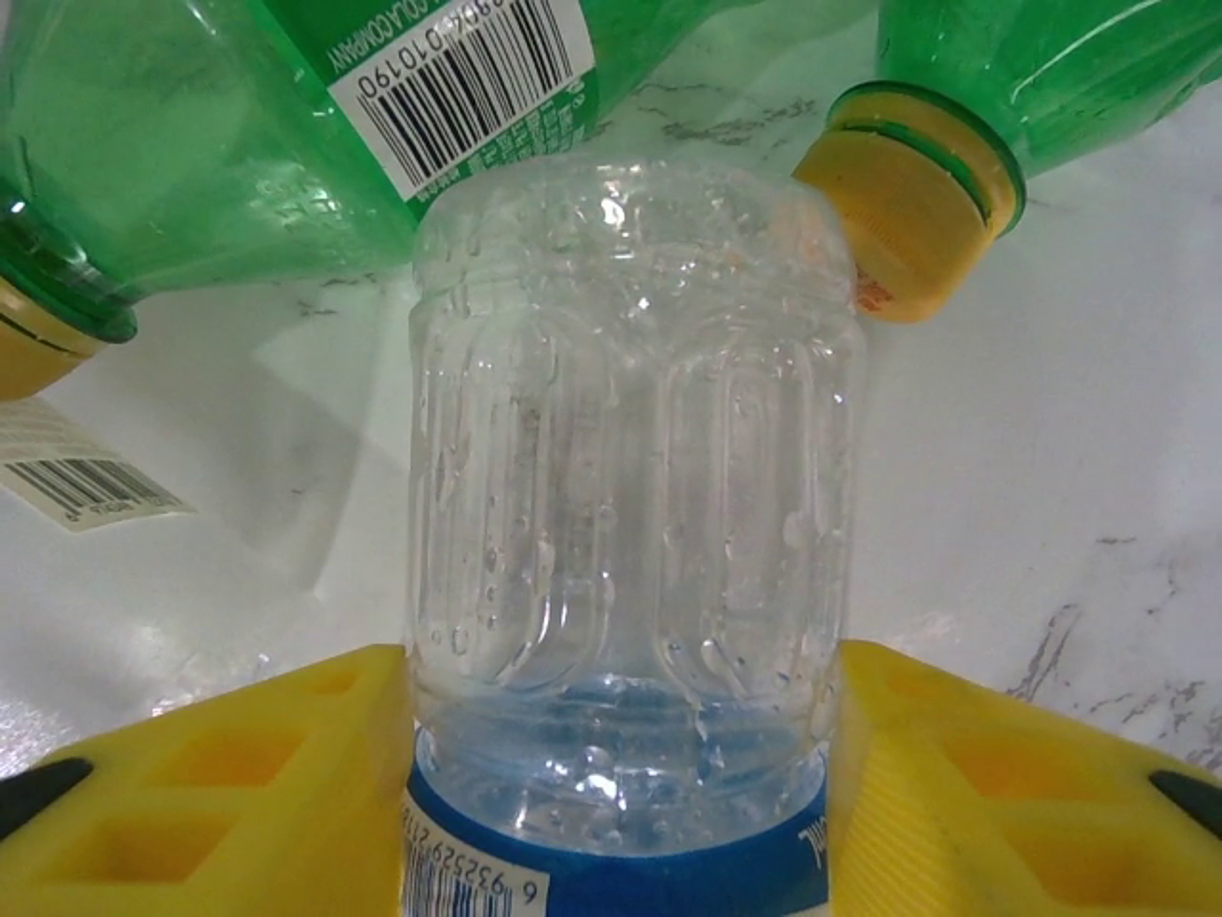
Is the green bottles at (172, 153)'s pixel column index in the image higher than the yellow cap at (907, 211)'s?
no

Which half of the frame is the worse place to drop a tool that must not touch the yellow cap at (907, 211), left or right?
right

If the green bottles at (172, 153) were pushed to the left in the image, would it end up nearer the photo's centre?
no

